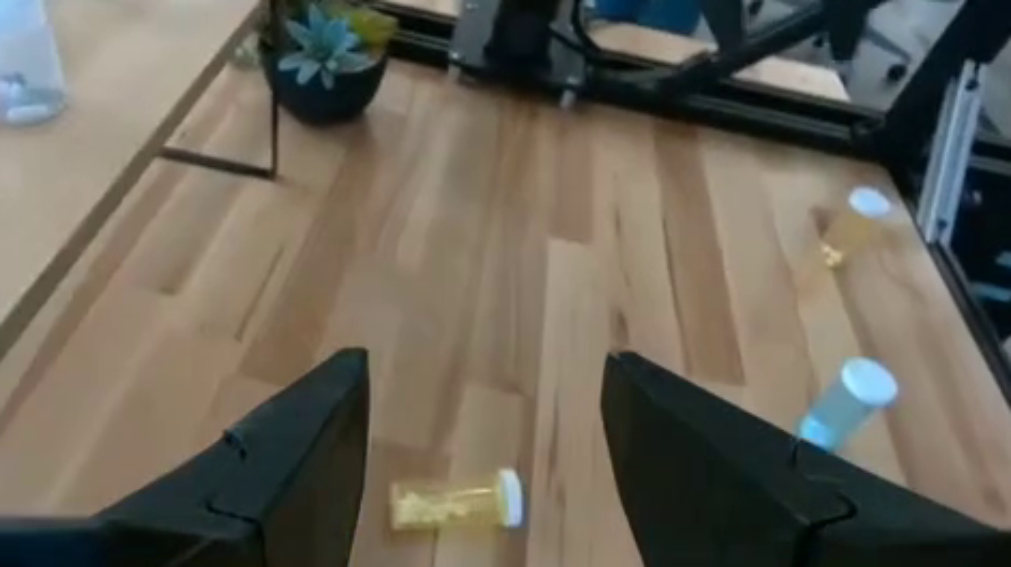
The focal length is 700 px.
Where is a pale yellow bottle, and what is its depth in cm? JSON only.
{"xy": [428, 503], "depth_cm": 35.4}
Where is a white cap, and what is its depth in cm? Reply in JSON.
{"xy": [868, 379], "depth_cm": 37.7}
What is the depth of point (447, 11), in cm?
73.6
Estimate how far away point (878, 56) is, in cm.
277.9
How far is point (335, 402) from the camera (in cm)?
8.3
